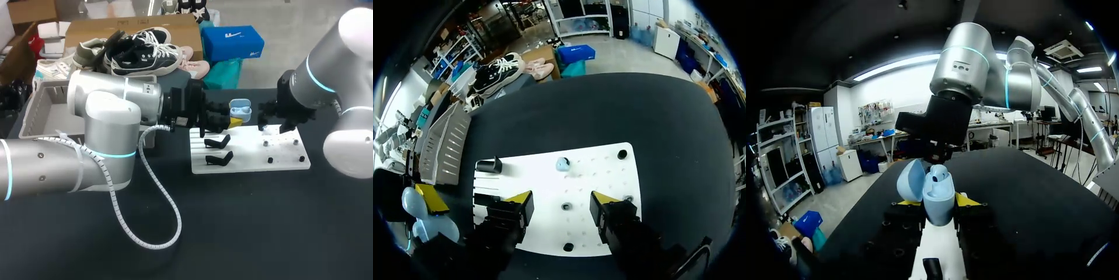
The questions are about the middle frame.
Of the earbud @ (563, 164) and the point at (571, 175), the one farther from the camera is the point at (571, 175).
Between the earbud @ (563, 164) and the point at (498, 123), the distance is 20.6 cm.
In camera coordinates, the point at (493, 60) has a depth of 176.8 cm.
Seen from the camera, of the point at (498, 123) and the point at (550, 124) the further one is the point at (498, 123).
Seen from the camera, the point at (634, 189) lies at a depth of 13.6 cm.
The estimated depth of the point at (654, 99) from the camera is 18.3 cm.
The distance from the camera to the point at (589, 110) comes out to 20.9 cm.
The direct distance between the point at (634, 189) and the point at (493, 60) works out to 287.5 cm.
